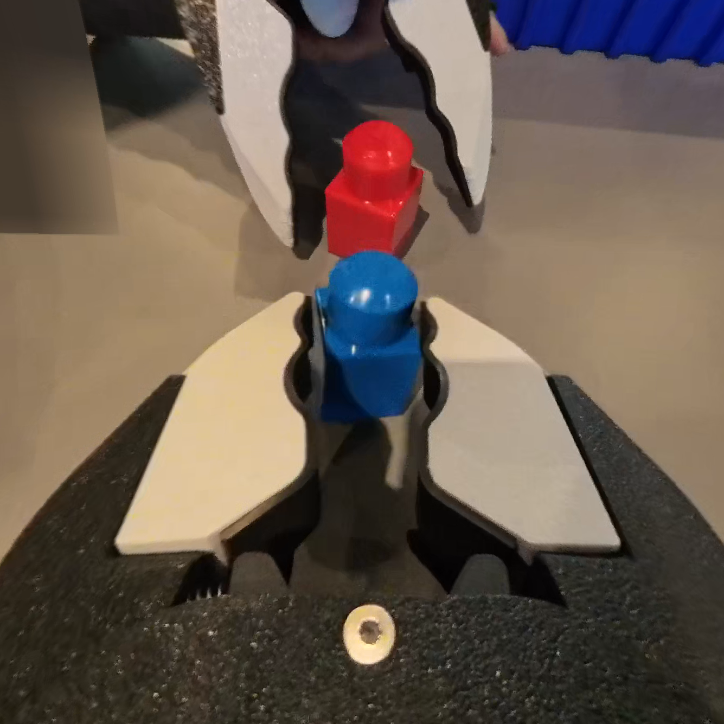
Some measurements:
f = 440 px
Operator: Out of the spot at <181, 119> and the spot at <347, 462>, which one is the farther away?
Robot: The spot at <181, 119>.
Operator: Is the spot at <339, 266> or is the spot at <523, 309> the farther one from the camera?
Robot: The spot at <523, 309>.
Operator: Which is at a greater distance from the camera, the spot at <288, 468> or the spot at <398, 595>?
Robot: The spot at <398, 595>.
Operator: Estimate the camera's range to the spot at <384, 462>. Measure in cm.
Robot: Approximately 16.4 cm.
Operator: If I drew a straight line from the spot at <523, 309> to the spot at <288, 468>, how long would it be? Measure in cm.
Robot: Approximately 15.3 cm.
